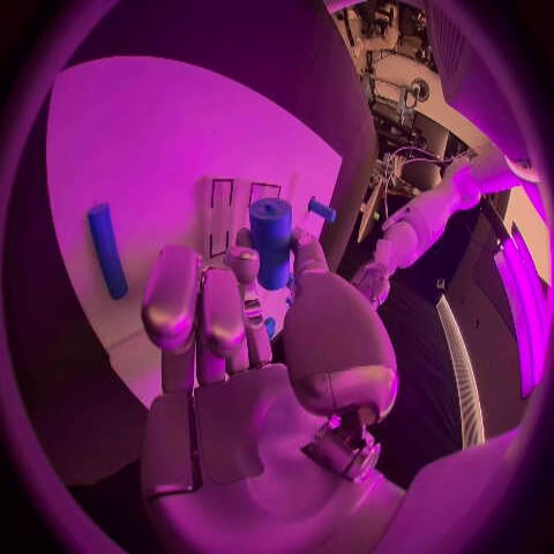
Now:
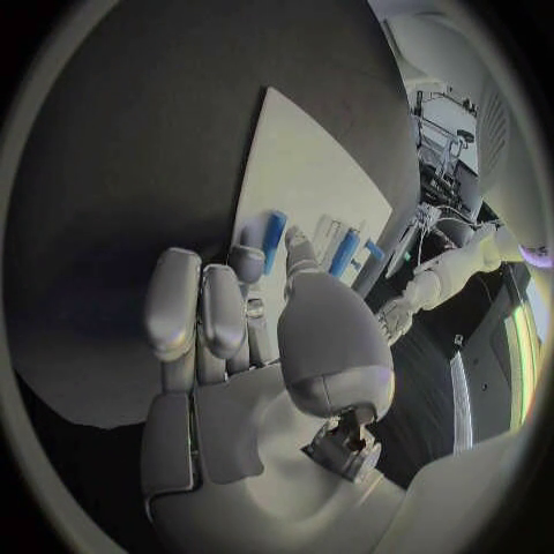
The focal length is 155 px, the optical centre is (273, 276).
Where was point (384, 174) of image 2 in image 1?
[314, 107]
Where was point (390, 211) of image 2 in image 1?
[341, 161]
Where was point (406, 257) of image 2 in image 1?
[376, 218]
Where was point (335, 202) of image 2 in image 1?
[220, 152]
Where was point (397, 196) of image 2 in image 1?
[346, 141]
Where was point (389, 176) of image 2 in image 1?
[324, 110]
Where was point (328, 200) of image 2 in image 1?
[201, 152]
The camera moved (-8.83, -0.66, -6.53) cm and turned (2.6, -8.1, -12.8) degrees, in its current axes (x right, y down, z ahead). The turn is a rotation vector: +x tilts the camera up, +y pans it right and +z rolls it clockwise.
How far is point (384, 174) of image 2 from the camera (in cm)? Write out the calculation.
In image 1: (314, 107)
Lens distortion: too large to triangulate
Depth ≈ 21.7 cm
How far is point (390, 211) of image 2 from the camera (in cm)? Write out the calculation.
In image 1: (341, 161)
Lens distortion: too large to triangulate
Depth ≈ 32.2 cm
